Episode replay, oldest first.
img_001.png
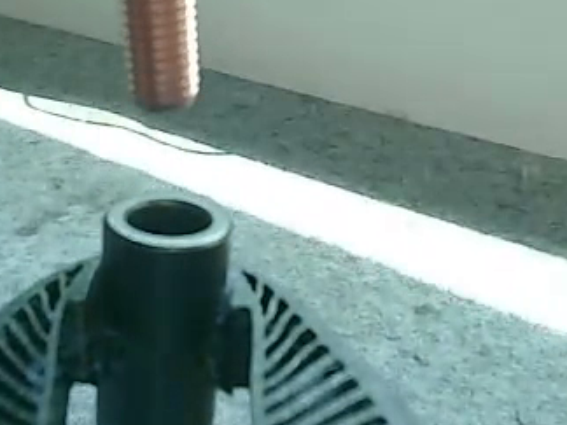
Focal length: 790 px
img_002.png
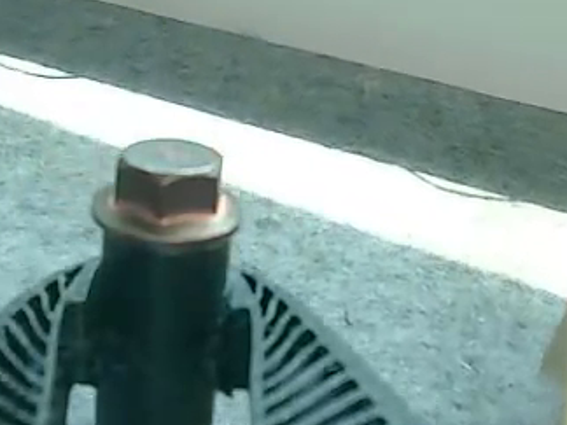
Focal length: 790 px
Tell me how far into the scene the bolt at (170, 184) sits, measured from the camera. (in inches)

4.1 inches.

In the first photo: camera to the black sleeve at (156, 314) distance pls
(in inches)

4.5 inches.

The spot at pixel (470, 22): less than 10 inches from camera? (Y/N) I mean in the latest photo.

N.

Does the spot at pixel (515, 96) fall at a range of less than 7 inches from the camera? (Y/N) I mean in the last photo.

N.

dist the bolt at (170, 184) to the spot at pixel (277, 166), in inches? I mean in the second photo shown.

11.2 inches.

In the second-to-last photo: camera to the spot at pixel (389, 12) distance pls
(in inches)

19.2 inches.

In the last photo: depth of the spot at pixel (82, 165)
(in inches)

14.5 inches.

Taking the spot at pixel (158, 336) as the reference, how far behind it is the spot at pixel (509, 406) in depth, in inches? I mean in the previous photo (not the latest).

7.7 inches.

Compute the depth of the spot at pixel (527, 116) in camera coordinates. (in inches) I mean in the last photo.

18.0 inches.

